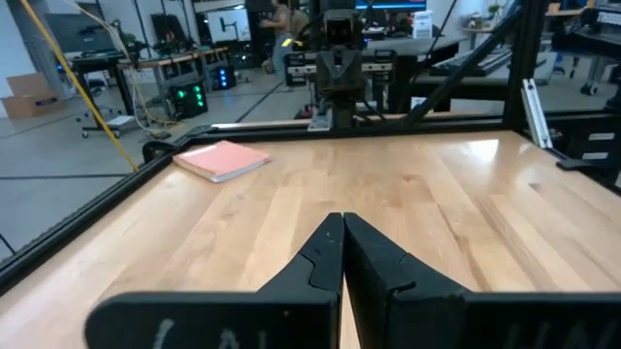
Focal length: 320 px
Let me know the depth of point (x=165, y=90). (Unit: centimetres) 421.8 cm
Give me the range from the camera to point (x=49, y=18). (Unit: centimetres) 343.5 cm
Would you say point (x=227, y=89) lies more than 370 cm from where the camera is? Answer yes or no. yes
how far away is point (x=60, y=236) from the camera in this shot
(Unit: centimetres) 40.2 cm
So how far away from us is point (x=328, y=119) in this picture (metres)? 0.758 m
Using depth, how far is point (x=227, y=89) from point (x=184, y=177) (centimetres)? 509.8 cm
